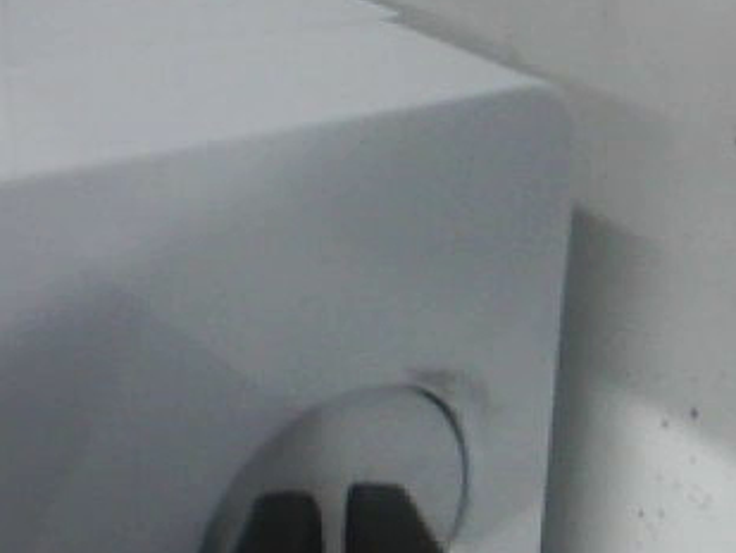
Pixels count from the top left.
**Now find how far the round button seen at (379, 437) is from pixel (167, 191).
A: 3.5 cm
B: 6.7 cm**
A: 3.5 cm

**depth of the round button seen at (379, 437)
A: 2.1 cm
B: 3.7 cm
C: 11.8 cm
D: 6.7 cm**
C: 11.8 cm

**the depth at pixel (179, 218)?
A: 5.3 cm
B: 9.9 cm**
B: 9.9 cm

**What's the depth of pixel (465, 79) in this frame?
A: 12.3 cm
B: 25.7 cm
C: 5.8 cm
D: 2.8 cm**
A: 12.3 cm

